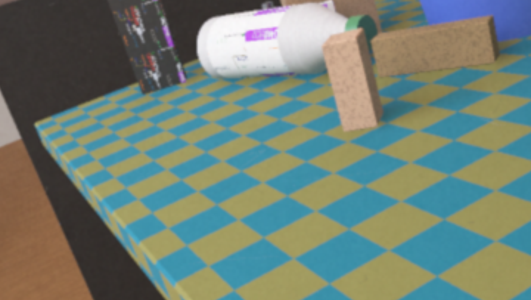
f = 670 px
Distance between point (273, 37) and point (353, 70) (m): 0.177
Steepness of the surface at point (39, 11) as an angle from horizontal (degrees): 90
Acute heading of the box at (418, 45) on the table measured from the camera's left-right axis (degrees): 30
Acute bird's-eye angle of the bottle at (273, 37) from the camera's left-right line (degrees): 42
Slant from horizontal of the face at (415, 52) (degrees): 90
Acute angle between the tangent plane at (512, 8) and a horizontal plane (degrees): 82
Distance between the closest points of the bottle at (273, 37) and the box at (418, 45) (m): 0.016
